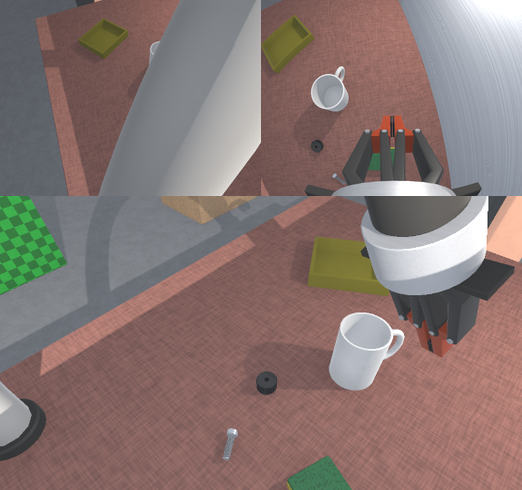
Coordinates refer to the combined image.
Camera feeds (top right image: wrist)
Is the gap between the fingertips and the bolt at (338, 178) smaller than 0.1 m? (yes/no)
no
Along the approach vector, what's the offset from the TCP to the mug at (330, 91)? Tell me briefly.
Looks like 0.195 m.
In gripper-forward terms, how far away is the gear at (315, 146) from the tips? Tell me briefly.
0.112 m forward.
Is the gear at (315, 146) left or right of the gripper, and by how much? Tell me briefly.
Roughly 0.209 m left for the gear at (315, 146).
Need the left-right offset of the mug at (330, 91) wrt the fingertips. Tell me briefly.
From here, 0.173 m left.
